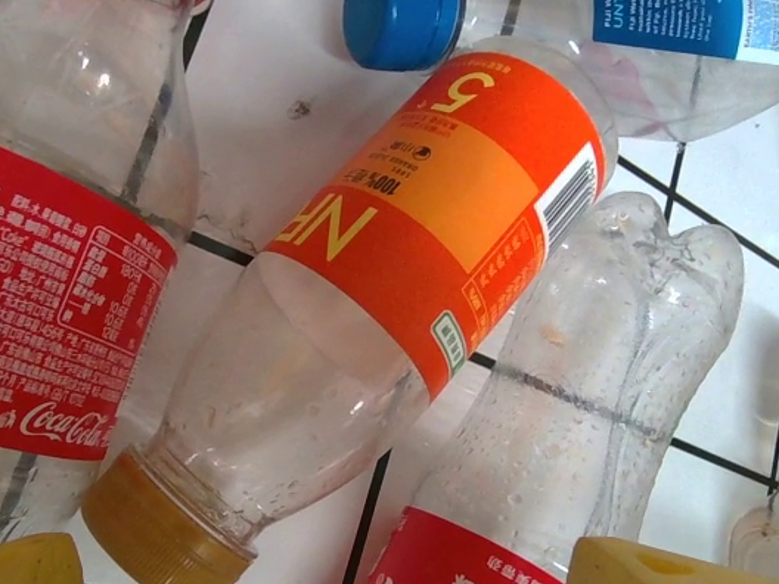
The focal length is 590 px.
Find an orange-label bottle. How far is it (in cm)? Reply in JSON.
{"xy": [438, 223], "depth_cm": 12.9}
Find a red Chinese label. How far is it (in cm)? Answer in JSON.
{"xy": [5, 285], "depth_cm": 9.3}
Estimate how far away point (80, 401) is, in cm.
10.4
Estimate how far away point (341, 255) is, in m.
0.127
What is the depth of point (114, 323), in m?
0.107
